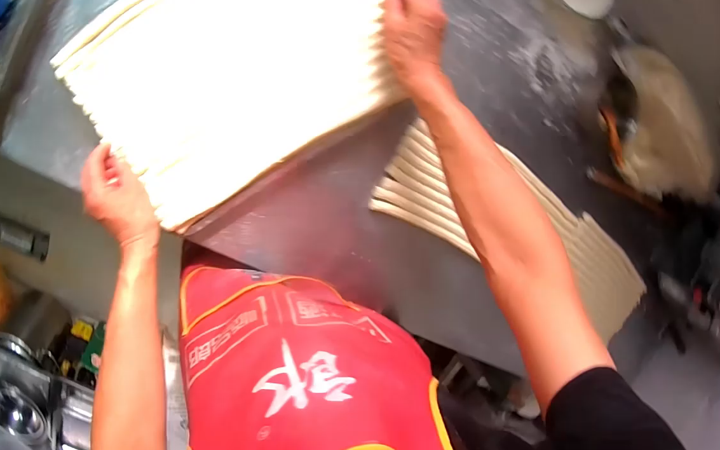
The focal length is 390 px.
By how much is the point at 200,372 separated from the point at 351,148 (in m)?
0.35

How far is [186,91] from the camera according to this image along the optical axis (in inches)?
16.74

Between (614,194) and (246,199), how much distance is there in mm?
735

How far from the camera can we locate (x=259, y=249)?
22.91 inches

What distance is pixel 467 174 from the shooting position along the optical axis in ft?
1.27

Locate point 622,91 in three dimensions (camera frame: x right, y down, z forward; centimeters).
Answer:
(49.5, -26.9, 58.4)

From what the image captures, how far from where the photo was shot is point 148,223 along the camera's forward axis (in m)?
0.41

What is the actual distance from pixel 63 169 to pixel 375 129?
46.8 centimetres

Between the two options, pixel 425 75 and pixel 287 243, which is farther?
pixel 287 243

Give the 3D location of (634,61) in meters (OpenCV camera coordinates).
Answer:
(0.507, -0.322, 0.543)

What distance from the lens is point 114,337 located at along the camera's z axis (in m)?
0.34

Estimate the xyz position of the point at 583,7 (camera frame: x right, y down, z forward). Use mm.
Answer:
(372, -375, 499)

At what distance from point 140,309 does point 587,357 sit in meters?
0.43

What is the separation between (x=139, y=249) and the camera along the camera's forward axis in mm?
387

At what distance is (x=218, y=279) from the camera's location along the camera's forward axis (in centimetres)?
54.0

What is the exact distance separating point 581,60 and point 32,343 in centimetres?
167.6

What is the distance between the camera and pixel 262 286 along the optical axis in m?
0.50

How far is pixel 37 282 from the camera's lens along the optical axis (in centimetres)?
113.9

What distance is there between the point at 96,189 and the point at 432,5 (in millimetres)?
443
